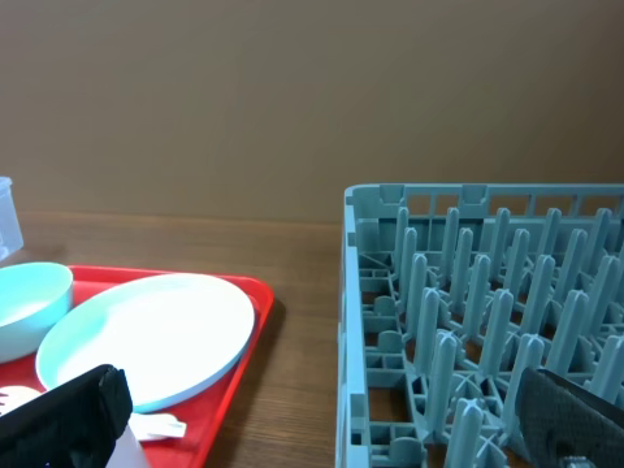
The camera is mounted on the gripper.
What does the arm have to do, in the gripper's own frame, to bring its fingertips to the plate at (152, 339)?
The gripper should go 16.3 cm to the left, 18.5 cm down and 24.6 cm forward.
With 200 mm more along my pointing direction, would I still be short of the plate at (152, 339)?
Yes
